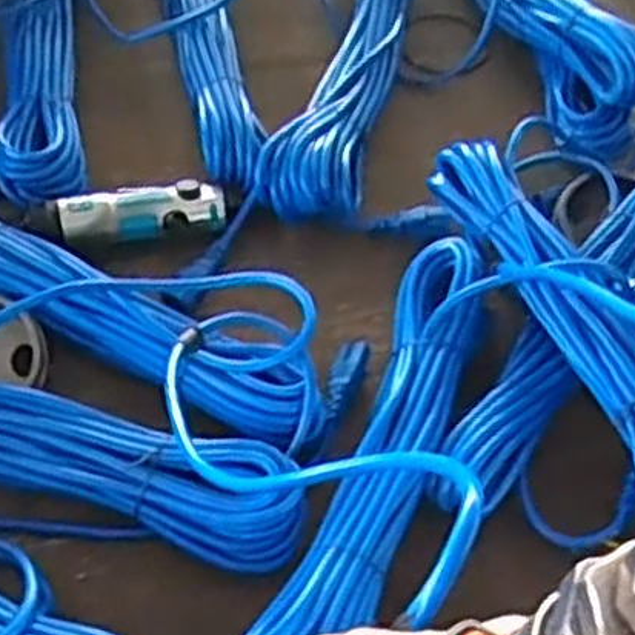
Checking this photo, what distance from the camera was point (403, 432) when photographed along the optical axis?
2.224ft

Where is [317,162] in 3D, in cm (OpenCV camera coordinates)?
(0.0, -11.8, 80.0)

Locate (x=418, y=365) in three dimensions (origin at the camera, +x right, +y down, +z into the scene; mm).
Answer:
(68, 32, 699)

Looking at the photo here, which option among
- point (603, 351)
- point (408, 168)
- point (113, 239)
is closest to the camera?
point (603, 351)

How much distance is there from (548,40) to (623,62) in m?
0.10

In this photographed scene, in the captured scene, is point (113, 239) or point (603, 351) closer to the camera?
point (603, 351)

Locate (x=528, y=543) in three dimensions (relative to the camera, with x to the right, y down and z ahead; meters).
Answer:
(0.140, 0.150, 0.686)

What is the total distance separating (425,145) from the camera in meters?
0.90

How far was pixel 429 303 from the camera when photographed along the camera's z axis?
2.381ft

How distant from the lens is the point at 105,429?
0.65 m

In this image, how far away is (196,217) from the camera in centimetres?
79.9

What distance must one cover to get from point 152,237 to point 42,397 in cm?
18.1

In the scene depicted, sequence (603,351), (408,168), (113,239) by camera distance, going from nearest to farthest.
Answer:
(603,351)
(113,239)
(408,168)

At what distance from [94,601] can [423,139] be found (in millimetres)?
474

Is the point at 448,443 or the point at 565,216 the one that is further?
the point at 565,216

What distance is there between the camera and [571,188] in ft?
2.74

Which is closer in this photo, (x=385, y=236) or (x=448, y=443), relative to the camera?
(x=448, y=443)

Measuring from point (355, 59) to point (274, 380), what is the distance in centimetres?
33.8

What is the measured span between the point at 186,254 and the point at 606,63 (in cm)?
37.4

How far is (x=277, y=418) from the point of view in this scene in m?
0.67

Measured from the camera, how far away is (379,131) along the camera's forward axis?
2.990 ft

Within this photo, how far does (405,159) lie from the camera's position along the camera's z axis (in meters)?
0.90

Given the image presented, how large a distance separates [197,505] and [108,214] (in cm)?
25.7
